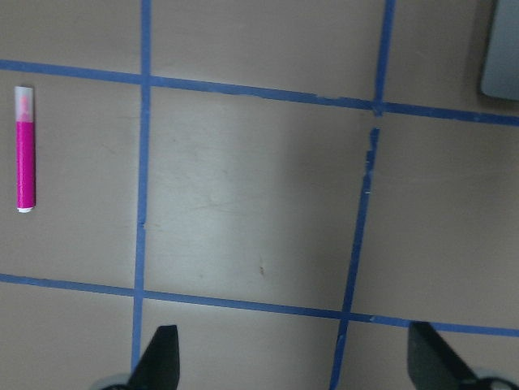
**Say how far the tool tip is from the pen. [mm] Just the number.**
351

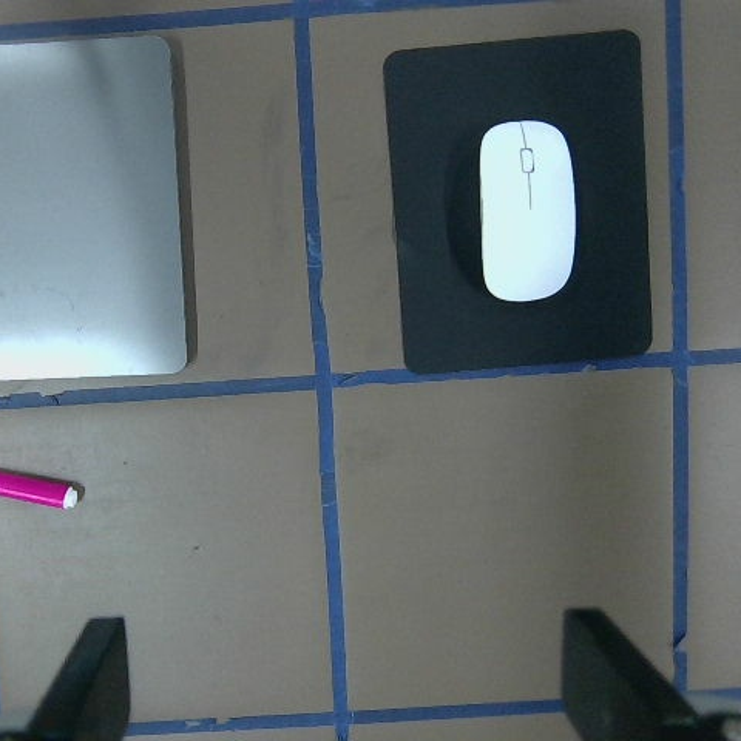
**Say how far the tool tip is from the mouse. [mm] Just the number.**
354

